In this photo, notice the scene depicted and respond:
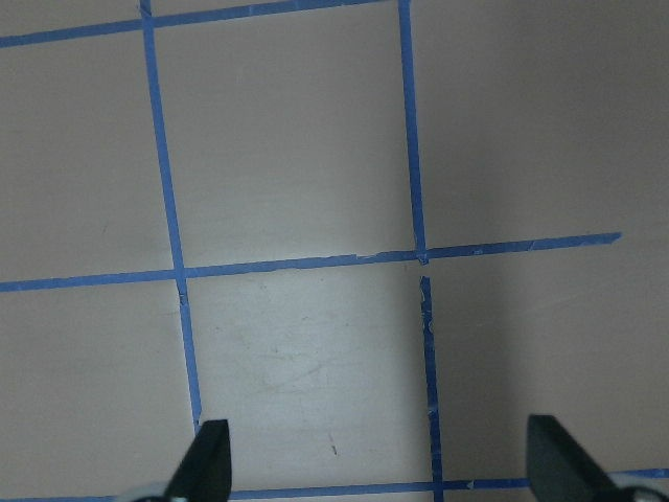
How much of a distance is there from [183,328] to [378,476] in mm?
252

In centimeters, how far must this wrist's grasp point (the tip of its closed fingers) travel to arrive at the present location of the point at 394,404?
34.7

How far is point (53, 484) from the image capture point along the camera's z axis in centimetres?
52.5

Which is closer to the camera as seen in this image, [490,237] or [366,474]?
[490,237]

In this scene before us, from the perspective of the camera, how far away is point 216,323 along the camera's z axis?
1.613 feet

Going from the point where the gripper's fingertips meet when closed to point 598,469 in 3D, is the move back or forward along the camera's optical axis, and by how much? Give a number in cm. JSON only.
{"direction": "back", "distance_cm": 4.7}

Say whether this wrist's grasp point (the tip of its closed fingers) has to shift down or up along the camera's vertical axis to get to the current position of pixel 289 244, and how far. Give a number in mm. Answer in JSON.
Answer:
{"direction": "up", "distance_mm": 66}

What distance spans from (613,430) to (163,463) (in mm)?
462

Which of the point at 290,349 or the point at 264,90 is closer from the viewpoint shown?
the point at 264,90

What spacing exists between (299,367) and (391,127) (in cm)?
25.4

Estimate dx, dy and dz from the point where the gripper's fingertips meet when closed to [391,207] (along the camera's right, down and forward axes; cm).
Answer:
(4.0, -10.1, 30.7)

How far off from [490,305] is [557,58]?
0.778 ft

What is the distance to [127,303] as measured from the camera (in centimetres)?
49.5

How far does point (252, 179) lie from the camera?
1.546 feet

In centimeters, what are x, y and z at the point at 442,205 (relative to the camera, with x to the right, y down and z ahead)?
(10.1, -4.5, 46.4)

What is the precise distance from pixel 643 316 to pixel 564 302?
7.6 cm

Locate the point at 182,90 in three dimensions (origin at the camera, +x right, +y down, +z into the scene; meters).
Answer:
(-0.149, -0.156, 0.465)

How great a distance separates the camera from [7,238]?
494 millimetres

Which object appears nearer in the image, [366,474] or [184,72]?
[184,72]

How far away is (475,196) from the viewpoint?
46.1cm

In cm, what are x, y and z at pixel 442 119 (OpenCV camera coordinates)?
(9.8, -12.5, 45.4)

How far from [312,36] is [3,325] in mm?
432

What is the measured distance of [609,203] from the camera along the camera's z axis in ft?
1.49

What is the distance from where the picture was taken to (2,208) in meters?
0.49

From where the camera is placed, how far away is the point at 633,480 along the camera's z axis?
485 mm
